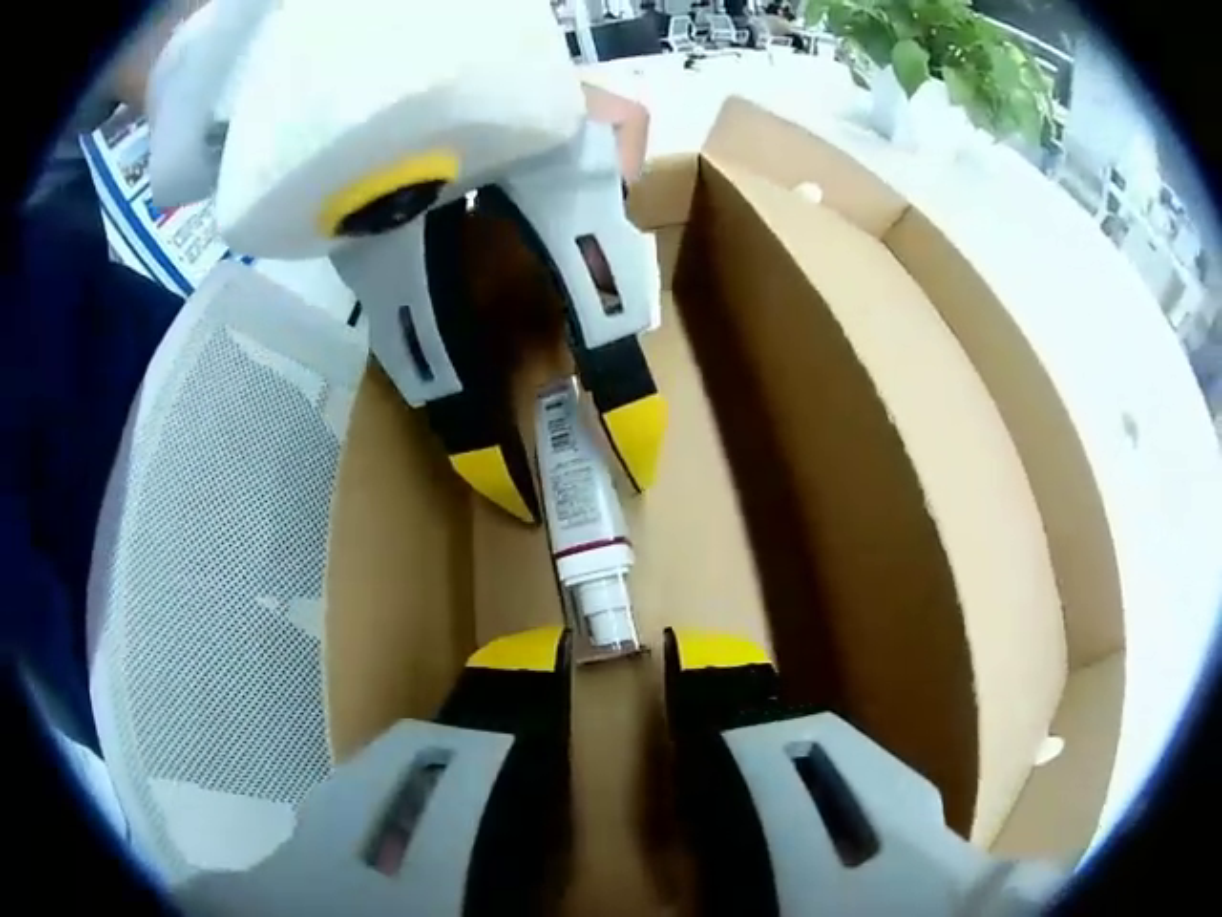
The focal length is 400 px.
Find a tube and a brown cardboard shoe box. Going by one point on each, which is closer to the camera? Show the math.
Tube: pixel (587, 533), depth ≈ 13.7 cm
Brown cardboard shoe box: pixel (871, 505), depth ≈ 9.1 cm
Compare the depths: 9.1 < 13.7
Answer: brown cardboard shoe box
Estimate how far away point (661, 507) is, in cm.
17.3
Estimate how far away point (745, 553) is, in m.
0.155
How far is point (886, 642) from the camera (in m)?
0.082
